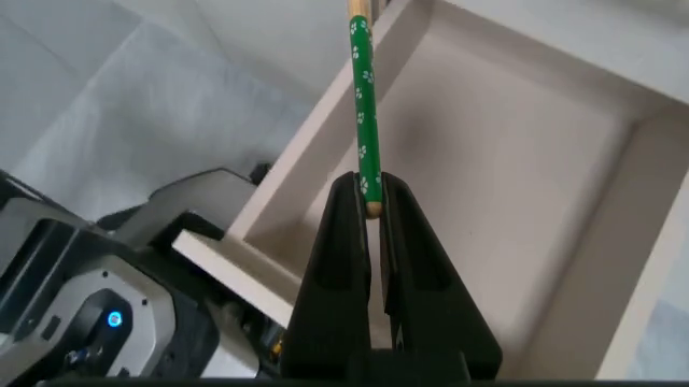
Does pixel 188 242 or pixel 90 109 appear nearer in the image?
pixel 188 242

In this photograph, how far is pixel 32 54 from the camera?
87.9 centimetres

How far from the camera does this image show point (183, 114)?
39.11 inches

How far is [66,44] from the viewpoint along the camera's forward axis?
0.923 metres

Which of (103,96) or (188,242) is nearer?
(188,242)

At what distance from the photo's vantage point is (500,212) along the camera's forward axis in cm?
46.8

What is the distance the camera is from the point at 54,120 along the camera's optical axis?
1.019m

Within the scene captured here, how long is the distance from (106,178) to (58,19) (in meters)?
0.419

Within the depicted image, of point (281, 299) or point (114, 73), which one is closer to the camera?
point (281, 299)

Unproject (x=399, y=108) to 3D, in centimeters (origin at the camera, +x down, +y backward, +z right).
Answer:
(-11.9, -48.7, 7.9)

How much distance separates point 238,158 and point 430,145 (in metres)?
0.615

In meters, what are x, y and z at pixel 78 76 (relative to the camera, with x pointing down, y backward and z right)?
(-0.337, -0.996, -0.764)

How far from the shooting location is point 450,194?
0.476m

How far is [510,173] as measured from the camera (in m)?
0.460

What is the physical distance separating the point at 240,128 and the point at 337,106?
2.098 feet

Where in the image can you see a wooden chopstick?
(361, 87)

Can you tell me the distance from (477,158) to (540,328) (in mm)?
221

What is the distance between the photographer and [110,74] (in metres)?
1.049
